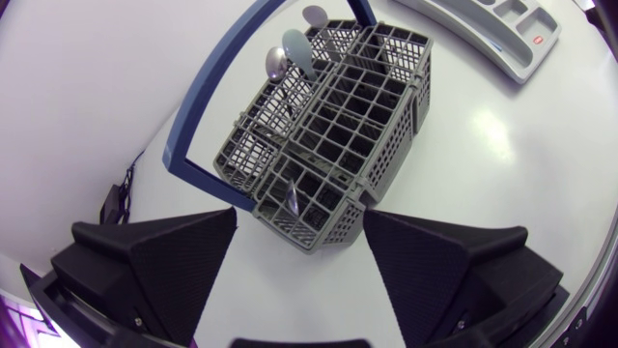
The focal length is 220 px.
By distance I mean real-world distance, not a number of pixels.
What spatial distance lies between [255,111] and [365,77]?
11.7 centimetres

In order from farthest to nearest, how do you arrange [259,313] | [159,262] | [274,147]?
[259,313] > [274,147] > [159,262]

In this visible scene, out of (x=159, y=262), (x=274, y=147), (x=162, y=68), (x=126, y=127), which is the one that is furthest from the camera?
(x=126, y=127)

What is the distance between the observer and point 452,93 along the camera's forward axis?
0.239m

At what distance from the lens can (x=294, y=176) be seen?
6.97 inches

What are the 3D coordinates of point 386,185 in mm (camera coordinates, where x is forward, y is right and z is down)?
(224, 94, 30)

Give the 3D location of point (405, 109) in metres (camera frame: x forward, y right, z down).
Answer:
(0.161, 0.086, -0.039)

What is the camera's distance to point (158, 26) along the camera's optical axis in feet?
1.301

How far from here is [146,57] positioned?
0.436 m

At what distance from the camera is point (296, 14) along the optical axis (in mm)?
474

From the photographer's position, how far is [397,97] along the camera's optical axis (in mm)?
153

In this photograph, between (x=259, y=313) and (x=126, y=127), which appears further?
(x=126, y=127)

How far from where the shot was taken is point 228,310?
282 millimetres

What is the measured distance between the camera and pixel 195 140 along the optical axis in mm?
474

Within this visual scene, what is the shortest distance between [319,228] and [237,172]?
0.324 feet

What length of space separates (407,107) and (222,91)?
0.445m

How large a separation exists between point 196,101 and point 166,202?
0.464m

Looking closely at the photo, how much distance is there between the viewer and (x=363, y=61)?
0.594 feet

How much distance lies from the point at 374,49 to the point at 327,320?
0.310 meters

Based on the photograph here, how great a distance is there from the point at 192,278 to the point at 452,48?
1.328 feet

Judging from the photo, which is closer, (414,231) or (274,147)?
(414,231)

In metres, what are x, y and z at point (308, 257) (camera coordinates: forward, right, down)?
(0.261, 0.011, 0.129)

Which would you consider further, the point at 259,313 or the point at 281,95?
the point at 259,313
